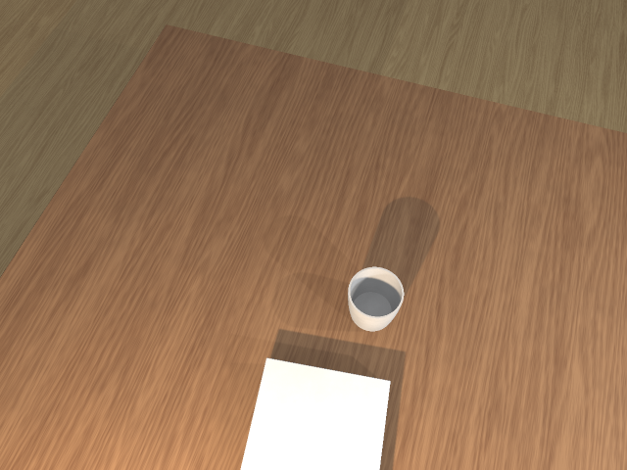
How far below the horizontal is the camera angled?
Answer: 61°
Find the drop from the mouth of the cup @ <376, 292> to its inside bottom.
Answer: 2.7 inches
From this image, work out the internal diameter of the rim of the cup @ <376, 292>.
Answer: 2.7 inches
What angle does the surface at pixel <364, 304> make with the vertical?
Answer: 90°
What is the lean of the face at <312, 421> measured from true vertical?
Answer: 90°
